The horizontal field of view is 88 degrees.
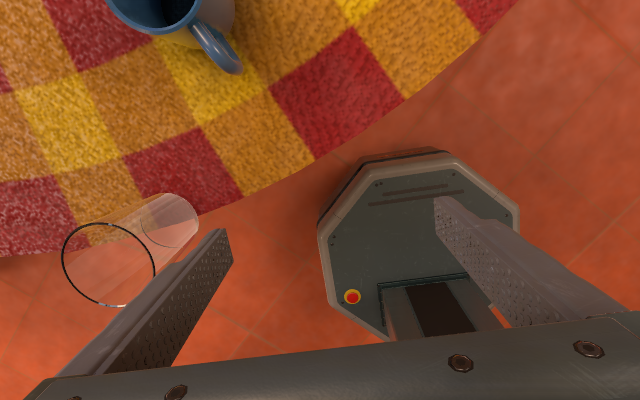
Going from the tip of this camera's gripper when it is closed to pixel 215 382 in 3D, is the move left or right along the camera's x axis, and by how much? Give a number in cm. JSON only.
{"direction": "left", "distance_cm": 2.9}

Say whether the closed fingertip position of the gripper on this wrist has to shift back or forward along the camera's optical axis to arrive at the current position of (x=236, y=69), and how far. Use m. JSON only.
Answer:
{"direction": "forward", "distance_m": 0.040}

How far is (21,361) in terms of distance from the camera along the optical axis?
1373 millimetres

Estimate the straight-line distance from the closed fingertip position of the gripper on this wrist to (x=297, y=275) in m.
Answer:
1.058

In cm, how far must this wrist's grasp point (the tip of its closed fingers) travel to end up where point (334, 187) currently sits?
92.6

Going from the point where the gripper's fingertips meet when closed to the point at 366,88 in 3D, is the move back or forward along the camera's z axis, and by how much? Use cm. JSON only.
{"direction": "forward", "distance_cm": 9.2}

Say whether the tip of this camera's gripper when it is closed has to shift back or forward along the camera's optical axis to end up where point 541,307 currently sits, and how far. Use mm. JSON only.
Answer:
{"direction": "back", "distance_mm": 109}

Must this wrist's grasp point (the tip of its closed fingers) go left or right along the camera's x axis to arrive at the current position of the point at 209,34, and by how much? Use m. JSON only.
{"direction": "left", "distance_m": 0.082}

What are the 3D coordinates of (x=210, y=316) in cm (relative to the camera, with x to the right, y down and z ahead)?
(-42.6, 45.4, 128.9)

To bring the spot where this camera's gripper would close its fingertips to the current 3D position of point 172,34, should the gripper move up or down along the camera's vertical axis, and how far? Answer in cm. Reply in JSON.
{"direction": "up", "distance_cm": 13.0}

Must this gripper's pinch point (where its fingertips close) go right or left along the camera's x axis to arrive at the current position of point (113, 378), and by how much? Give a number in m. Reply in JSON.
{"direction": "left", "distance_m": 0.054}

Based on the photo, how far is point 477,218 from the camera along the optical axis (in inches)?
6.22

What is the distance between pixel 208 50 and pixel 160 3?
9.8 cm

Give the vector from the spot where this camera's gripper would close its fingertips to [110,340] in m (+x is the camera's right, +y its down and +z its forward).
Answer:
(-0.075, 0.027, -0.098)

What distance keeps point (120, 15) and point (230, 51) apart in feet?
0.261

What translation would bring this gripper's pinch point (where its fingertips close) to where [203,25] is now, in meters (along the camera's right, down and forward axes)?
(-0.086, -0.139, 0.019)

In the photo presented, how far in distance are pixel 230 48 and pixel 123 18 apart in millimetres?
79

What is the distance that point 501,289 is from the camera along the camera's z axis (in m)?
0.122

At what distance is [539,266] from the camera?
111mm

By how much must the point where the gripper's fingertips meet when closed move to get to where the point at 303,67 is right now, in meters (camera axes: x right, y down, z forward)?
(-0.021, -0.138, 0.089)
